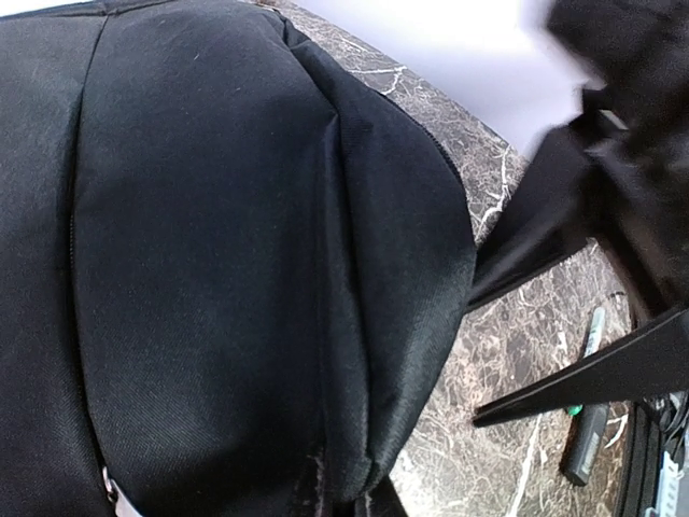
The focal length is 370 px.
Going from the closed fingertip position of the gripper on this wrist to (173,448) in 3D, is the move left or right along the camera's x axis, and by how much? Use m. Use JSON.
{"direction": "left", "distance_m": 0.048}

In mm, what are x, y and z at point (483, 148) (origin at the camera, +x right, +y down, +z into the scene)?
(172, -129, 391)

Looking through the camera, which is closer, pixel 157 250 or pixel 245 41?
pixel 157 250

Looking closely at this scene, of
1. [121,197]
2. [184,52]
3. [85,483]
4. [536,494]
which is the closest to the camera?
[85,483]

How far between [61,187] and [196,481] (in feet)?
0.364

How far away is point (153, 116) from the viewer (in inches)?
4.91

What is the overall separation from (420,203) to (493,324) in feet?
0.603

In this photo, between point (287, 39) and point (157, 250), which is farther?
point (287, 39)

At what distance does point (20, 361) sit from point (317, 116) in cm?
12.5

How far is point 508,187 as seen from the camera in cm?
36.1

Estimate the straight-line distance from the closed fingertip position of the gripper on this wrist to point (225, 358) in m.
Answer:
0.044

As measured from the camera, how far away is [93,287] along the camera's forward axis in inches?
3.93

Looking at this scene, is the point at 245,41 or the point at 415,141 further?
the point at 245,41

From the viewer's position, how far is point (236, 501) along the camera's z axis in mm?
90

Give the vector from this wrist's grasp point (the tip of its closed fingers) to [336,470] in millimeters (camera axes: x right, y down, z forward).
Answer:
(-2, -9, -22)

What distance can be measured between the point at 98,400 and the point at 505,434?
0.706 ft

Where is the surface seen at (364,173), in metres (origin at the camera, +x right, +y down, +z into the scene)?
(0.008, -0.023, 0.096)

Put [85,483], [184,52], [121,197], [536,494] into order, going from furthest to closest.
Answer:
[536,494]
[184,52]
[121,197]
[85,483]

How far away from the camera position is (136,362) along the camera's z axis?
0.095 meters

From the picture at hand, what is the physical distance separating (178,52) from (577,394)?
0.648ft

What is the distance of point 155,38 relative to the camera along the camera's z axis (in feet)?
0.462

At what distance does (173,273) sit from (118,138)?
0.062m

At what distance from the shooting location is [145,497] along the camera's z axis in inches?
3.24

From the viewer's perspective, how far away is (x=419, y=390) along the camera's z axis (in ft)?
0.257

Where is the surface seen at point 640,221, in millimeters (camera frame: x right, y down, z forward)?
(83, -11, 77)

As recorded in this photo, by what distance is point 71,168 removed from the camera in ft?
0.372

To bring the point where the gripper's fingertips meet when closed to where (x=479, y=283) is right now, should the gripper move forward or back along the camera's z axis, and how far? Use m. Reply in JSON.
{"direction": "forward", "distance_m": 0.022}
